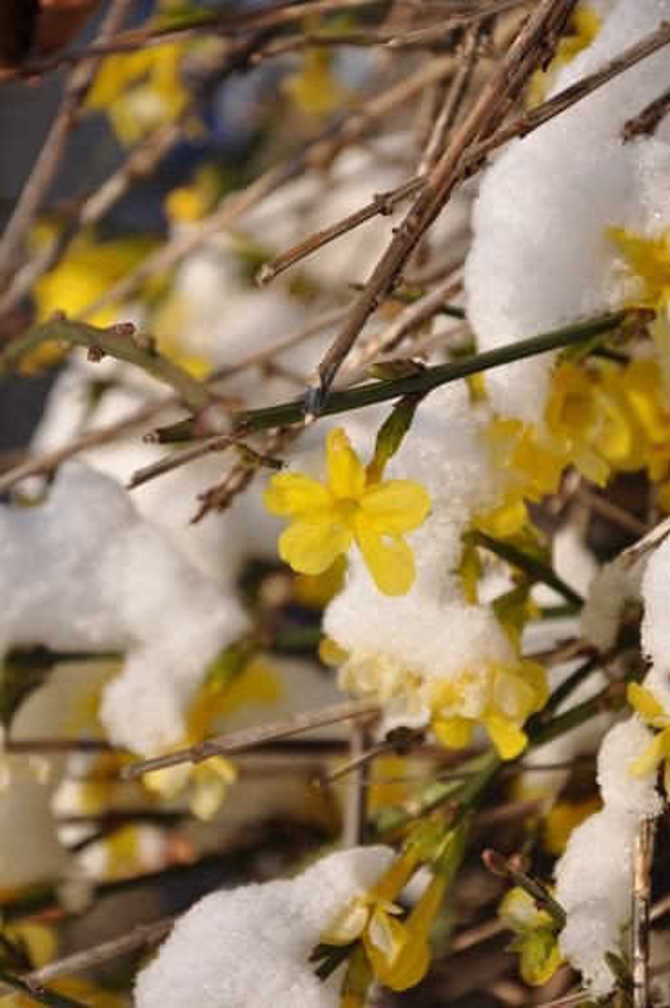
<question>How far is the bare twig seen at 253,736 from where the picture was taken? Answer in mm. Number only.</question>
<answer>355</answer>
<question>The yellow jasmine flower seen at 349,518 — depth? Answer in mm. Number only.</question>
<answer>321</answer>
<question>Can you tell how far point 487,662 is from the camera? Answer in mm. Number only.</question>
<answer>342</answer>
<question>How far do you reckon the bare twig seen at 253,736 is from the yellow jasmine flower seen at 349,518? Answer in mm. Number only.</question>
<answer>52</answer>
